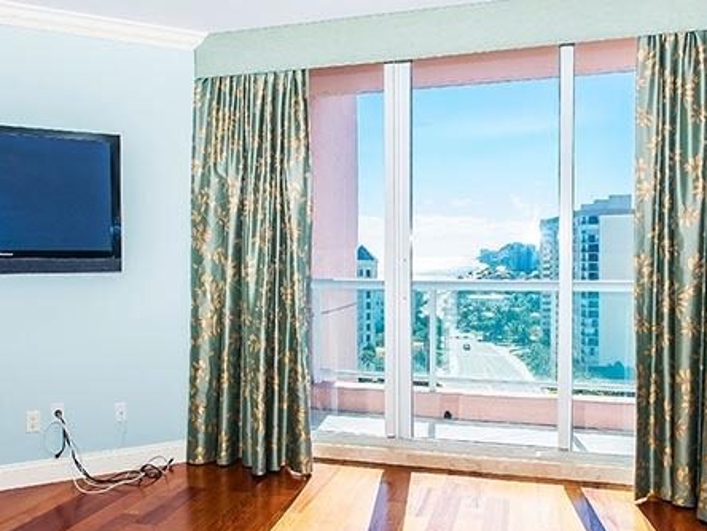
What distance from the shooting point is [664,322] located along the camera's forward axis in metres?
3.32

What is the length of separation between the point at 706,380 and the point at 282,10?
274cm

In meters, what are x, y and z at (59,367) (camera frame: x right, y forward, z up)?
(-1.59, 3.57, -0.55)

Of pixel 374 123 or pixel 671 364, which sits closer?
pixel 671 364

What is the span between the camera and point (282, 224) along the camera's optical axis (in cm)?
377

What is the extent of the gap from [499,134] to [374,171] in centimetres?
77

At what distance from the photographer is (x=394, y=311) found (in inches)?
154

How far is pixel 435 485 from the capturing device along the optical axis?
357 cm

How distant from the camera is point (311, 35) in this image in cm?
380

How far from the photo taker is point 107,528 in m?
2.96

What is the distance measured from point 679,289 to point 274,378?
6.82 ft

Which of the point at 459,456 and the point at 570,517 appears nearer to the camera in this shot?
the point at 570,517

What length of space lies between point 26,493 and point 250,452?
1.17 m

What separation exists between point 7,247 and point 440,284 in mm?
2421

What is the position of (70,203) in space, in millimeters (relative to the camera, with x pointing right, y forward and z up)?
(-1490, 3499, 327)

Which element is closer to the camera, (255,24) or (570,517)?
(570,517)

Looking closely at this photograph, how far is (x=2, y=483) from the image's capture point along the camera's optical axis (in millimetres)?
3395

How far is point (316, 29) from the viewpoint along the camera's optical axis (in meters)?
3.80

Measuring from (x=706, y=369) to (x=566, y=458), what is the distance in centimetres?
90

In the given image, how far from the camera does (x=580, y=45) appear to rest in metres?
3.62

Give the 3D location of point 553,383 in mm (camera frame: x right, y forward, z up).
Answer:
(1158, 4018, -686)
